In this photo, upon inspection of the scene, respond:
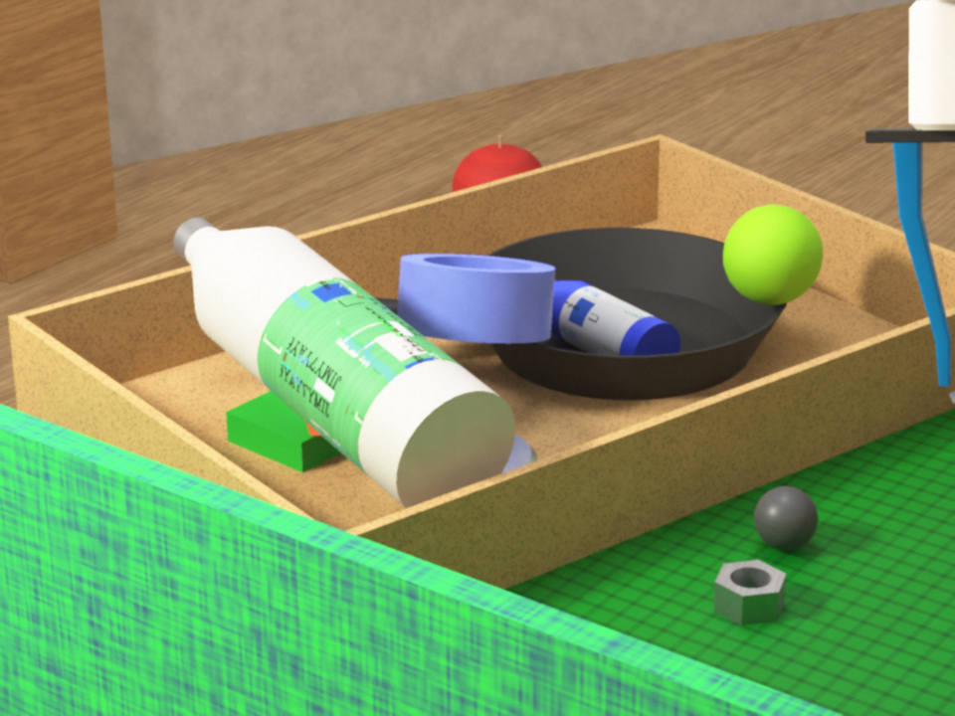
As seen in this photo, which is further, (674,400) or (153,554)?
(674,400)

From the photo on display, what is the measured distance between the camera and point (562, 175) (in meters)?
1.858

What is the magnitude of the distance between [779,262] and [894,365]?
0.393 feet

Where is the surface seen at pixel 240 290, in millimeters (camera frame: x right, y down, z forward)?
(-152, -43, 1474)

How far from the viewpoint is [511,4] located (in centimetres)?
516.5

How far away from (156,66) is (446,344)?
314.9 centimetres

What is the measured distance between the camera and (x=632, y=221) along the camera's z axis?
192.5 cm

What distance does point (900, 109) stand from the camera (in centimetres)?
507.2

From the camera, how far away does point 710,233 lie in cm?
189.1

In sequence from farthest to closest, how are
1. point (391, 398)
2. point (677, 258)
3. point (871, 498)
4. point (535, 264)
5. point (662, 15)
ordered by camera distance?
point (662, 15) > point (677, 258) > point (535, 264) > point (871, 498) > point (391, 398)

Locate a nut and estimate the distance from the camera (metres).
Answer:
(749, 592), 1.361 metres

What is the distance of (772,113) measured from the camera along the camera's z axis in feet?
16.578

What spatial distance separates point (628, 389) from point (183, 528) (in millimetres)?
509

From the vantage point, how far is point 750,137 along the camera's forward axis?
16.125 ft

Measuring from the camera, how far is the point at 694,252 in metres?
1.788

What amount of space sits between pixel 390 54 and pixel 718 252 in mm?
3337

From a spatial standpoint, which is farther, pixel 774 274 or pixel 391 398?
pixel 774 274

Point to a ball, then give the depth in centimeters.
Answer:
[786, 518], 142.2 centimeters

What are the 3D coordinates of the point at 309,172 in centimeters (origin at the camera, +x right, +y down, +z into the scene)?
(-34.5, -38.2, 474.1)
